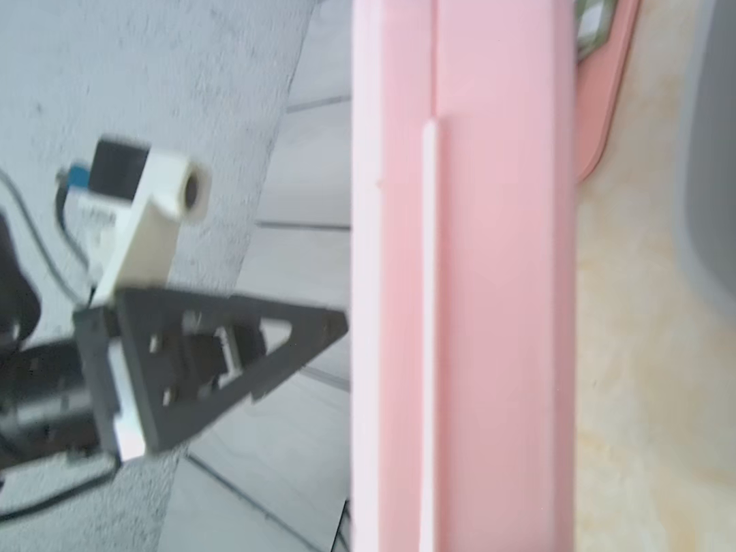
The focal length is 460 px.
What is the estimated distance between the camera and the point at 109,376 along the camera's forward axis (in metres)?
0.21

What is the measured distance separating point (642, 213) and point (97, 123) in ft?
1.78

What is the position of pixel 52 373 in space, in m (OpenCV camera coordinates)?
(-0.137, 0.041, 0.242)

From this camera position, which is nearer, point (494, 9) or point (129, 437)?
point (494, 9)

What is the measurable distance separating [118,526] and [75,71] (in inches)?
18.60

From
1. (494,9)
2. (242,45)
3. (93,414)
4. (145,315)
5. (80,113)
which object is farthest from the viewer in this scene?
(242,45)

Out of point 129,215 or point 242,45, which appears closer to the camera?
point 129,215

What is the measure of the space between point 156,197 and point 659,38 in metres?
0.37

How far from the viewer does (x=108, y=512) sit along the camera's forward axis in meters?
0.61

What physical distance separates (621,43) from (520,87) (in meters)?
0.41

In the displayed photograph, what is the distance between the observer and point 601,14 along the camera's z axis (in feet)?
1.21

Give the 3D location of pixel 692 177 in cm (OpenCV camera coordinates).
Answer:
(14.5, -4.1, 17.9)

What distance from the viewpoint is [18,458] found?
0.825 ft

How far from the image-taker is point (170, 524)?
636 mm

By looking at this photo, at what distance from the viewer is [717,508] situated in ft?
0.70

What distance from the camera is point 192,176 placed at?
24.0 centimetres

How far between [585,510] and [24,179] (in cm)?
57.6

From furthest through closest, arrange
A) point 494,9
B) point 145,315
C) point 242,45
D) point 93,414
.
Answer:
point 242,45, point 93,414, point 145,315, point 494,9

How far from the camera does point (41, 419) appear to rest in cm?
24.1

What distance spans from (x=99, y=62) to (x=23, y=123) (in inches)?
3.48

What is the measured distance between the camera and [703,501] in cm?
22.0

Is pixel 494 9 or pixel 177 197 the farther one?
pixel 177 197

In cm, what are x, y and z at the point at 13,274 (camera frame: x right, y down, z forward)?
(-16.1, 0.0, 25.7)
